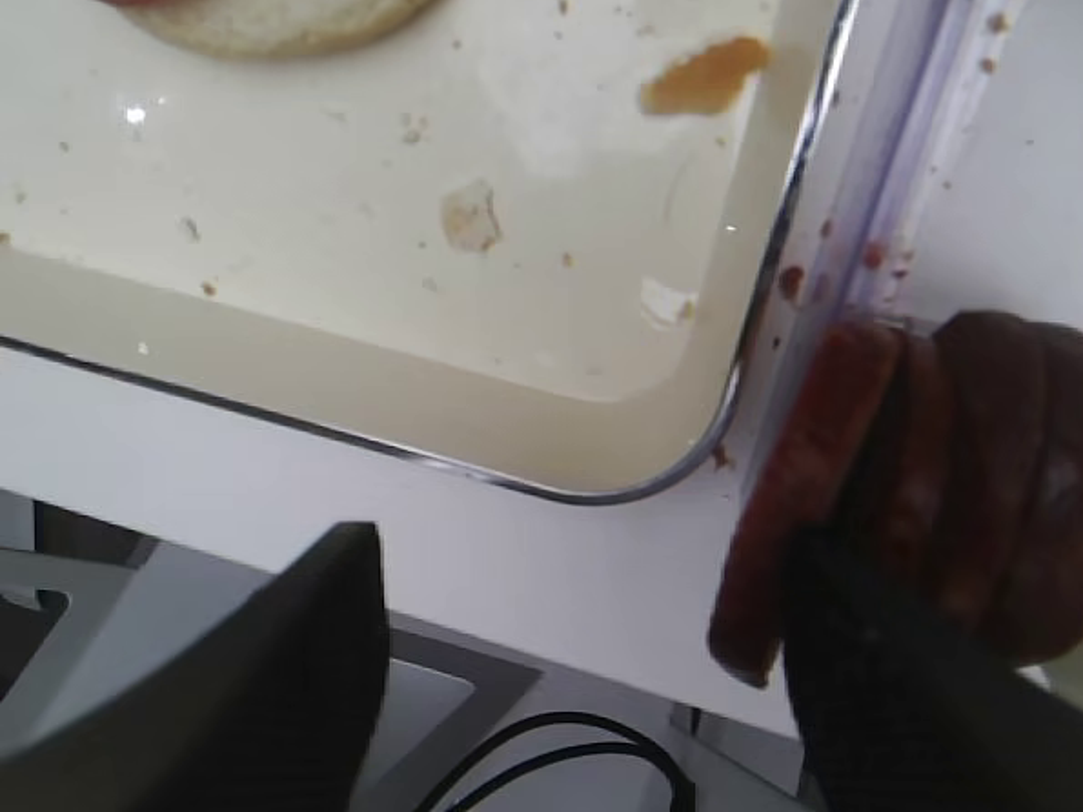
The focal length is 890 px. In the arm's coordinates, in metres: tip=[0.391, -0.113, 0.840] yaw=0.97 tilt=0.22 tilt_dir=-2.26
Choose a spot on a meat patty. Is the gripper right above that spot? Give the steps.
Meat patty: pixel (807, 466)
Going straight down, the gripper lands at: (654, 402)
Offset right in the picture ≈ 0.029 m
Offset up in the picture ≈ 0.015 m (as if seen from straight overhead; perspective puts the point's pixel below the landing spot)
Picture right, in the arm's axes = (cos(yaw), sin(yaw)) = (cos(0.97), sin(0.97)) = (0.565, 0.825)
Picture up, in the arm's axes = (-sin(yaw), cos(yaw)) = (-0.825, 0.565)
Move = offset right × picture right + offset up × picture up = 0.029 × (0.565, 0.825) + 0.015 × (-0.825, 0.565) = (0.004, 0.032) m
Goal = tip + move = (0.391, -0.113) + (0.004, 0.032) = (0.395, -0.081) m
Length of the move = √(0.004² + 0.032²) = 0.032 m
Lined up (within 0.02 m)? 0.032 ≥ 0.02, so no
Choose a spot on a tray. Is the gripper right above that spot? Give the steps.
Tray: pixel (221, 228)
Going straight down, the gripper lands at: (654, 402)
Offset right in the picture ≈ -0.094 m
Offset up in the picture ≈ 0.029 m
Picture right, in the arm's axes = (cos(yaw), sin(yaw)) = (cos(0.97), sin(0.97)) = (0.565, 0.825)
Picture up, in the arm's axes = (-sin(yaw), cos(yaw)) = (-0.825, 0.565)
Move = offset right × picture right + offset up × picture up = -0.094 × (0.565, 0.825) + 0.029 × (-0.825, 0.565) = (-0.077, -0.061) m
Goal = tip + move = (0.391, -0.113) + (-0.077, -0.061) = (0.314, -0.174) m
Length of the move = √((-0.077)² + (-0.061)²) = 0.098 m
Lined up (within 0.02 m)? 0.098 ≥ 0.02, so no
